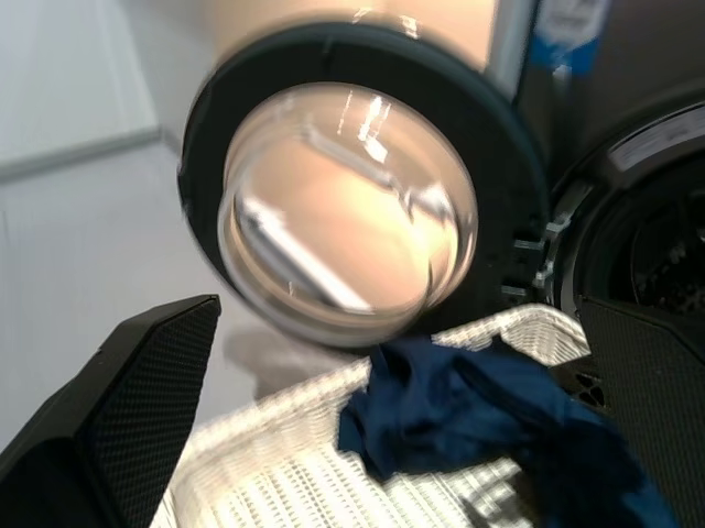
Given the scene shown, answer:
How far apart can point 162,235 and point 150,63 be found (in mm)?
694

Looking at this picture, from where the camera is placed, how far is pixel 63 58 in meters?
1.479

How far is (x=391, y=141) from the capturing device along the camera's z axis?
40.2 cm

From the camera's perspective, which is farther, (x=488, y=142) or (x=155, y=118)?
(x=155, y=118)

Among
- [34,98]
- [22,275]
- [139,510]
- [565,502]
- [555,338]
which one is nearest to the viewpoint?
[139,510]

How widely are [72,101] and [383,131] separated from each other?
164.5 centimetres

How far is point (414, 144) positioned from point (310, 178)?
0.357 ft

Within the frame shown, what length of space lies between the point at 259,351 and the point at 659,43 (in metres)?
0.801

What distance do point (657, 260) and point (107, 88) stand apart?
182.1 cm

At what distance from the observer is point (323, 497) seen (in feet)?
1.166

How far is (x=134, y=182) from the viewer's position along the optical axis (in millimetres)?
1477

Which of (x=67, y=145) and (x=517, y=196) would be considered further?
(x=67, y=145)

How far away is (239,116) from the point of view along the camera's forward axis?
1.491 feet

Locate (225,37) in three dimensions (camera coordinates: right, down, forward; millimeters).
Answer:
(-268, -488, 896)

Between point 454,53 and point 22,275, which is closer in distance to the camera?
point 454,53

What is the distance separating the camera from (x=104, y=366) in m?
0.071

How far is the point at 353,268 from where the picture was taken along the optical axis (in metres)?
0.496

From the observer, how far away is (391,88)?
391 millimetres

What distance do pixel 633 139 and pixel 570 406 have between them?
239mm

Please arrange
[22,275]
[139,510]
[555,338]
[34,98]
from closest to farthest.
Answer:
[139,510], [555,338], [22,275], [34,98]

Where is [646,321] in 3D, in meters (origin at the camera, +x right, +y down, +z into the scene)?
(0.057, 0.010, 0.083)

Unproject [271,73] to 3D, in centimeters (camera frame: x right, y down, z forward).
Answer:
(-7.9, -19.1, 41.6)

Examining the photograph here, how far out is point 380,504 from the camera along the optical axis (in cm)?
35.8
